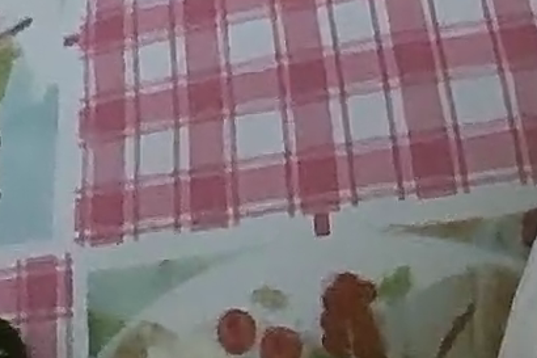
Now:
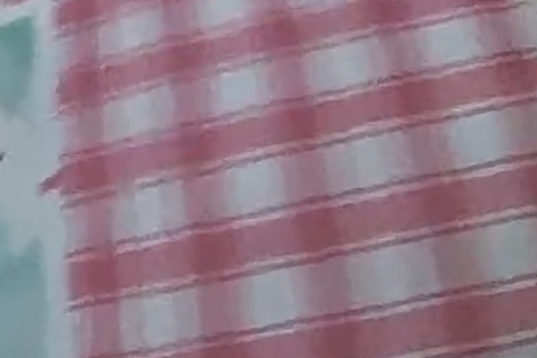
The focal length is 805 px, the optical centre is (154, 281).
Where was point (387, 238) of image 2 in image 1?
[369, 85]
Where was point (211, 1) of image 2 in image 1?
out of view
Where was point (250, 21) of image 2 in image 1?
out of view
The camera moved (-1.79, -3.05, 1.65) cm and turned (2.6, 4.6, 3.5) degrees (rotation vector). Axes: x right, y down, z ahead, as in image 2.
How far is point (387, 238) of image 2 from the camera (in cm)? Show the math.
Match in image 1: (369, 85)
Lens distortion: too large to triangulate
Depth ≈ 16.7 cm
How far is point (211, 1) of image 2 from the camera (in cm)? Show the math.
Match in image 1: out of view, so can't triangulate
Depth ≈ 19.9 cm
